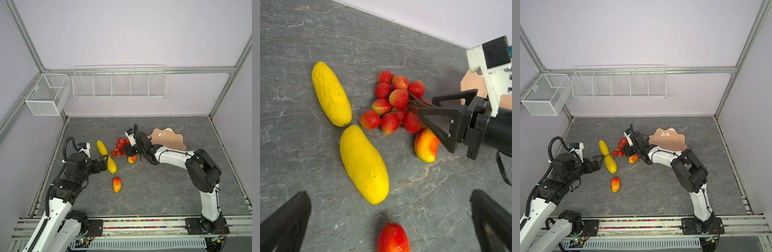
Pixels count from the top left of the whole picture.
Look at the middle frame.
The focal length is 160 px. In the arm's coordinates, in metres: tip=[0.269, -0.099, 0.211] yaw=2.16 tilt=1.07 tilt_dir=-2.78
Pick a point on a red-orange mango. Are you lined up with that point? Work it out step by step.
Red-orange mango: at (393, 240)
Where the gripper would land if lowered vertically: (334, 212)
Gap right in the picture ≈ 0.080 m
Gap up in the picture ≈ -0.033 m
Picture right, in the arm's axes = (cos(yaw), sin(yaw)) = (cos(2.16), sin(2.16)) = (-0.556, 0.831)
Picture up, in the arm's axes = (-sin(yaw), cos(yaw)) = (-0.831, -0.556)
Move = gap right * picture right + gap up * picture up = 0.080 * (-0.556, 0.831) + (-0.033) * (-0.831, -0.556) = (-0.017, 0.085) m
New position = tip + move = (0.269, -0.099) + (-0.017, 0.085) = (0.252, -0.014) m
Length of the move = sqrt((-0.017)^2 + 0.085^2) = 0.087 m
Lined up (within 0.02 m)? 0.087 >= 0.02, so no
